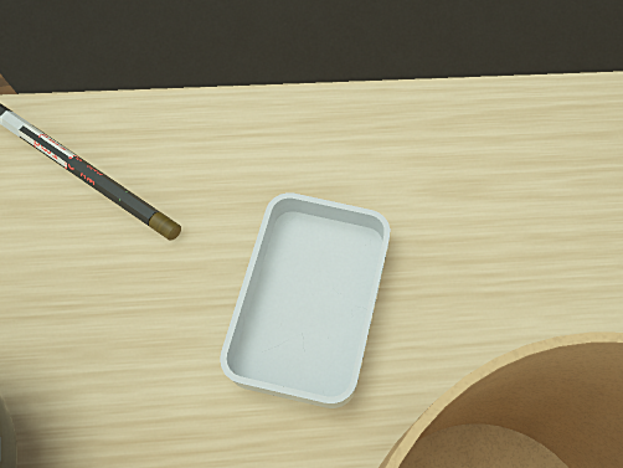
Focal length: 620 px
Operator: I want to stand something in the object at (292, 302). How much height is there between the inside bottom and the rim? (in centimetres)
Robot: 1.7
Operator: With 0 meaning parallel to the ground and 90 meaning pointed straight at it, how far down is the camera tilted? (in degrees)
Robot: 68
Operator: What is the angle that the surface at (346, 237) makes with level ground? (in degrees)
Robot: 0
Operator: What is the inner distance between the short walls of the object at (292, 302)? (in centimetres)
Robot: 9.0
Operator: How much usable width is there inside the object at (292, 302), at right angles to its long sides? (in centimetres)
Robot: 5.7
